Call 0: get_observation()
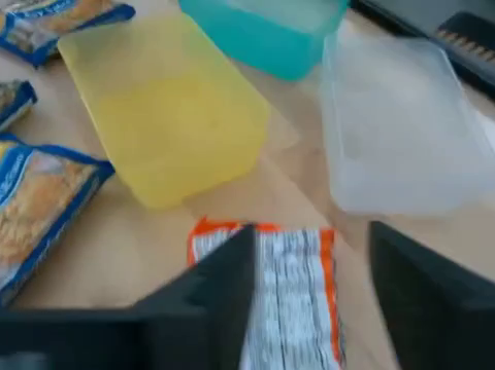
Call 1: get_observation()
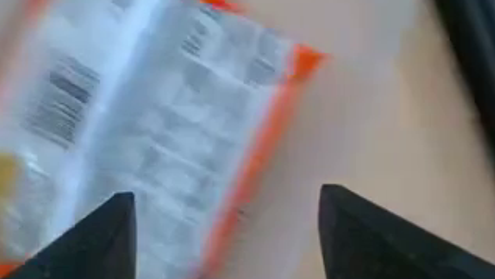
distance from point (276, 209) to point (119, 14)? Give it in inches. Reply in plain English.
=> The straight-line distance between point (276, 209) and point (119, 14) is 4.3 in.
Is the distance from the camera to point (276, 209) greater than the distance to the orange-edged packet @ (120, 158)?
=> Yes
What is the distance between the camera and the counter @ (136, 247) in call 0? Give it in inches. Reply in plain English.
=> Seen from the camera, the counter @ (136, 247) in call 0 lies at a depth of 10.5 in.
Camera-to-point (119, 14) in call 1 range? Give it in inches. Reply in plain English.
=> Point (119, 14) in call 1 has a depth from the camera of 6.9 in.
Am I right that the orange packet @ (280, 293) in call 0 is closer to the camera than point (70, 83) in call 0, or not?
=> Yes
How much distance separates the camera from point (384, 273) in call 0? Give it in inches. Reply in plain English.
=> Looking through the camera, point (384, 273) in call 0 is about 3.5 in away.
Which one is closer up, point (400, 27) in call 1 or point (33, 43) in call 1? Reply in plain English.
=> Weighing point (400, 27) in call 1 against point (33, 43) in call 1 for camera distance, the nearer is point (33, 43) in call 1.
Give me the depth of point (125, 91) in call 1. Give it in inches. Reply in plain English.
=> The estimated depth of point (125, 91) in call 1 from the camera is 6.8 in.
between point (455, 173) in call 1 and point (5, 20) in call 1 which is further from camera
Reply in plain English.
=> Of point (455, 173) in call 1 and point (5, 20) in call 1, the camera is farther from point (455, 173) in call 1.
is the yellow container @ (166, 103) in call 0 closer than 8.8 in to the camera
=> No
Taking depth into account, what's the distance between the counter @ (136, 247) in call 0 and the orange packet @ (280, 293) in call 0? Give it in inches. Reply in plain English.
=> The distance separating the counter @ (136, 247) in call 0 and the orange packet @ (280, 293) in call 0 is roughly 4.6 in.
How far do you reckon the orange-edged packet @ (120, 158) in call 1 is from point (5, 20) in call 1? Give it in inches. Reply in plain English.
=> The distance separating the orange-edged packet @ (120, 158) in call 1 and point (5, 20) in call 1 is roughly 3.4 in.
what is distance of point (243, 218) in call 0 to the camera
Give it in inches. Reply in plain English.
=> Point (243, 218) in call 0 lies at roughly 11.1 in from the camera.
